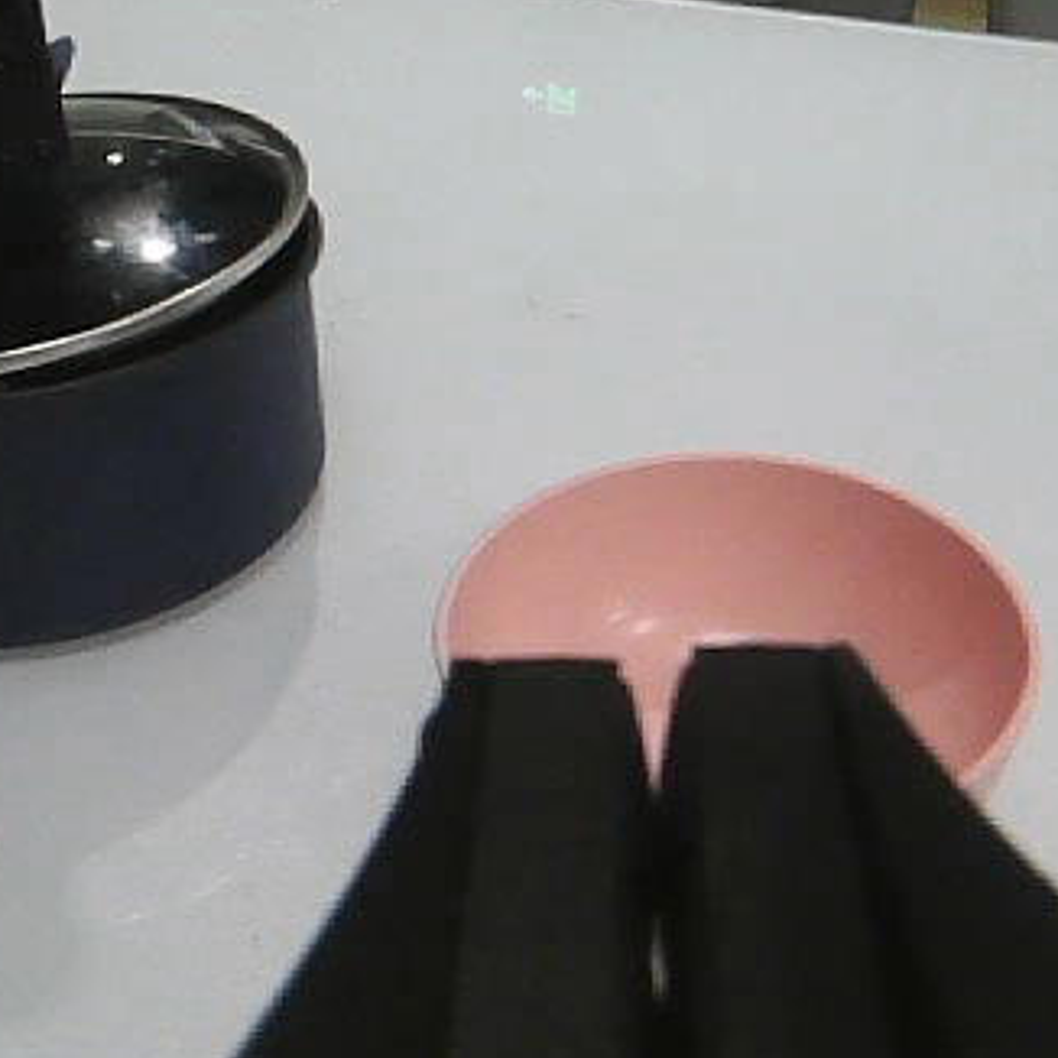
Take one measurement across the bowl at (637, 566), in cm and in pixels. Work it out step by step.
True size ~ 13.2 cm
Edge pixels: (449, 590), (1035, 638)
Apparent size = sqrt((1035 - 449)**2 + (638 - 590)**2) = 588 px
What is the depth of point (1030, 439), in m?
0.54
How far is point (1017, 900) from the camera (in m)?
0.08
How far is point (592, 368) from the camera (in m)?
0.57
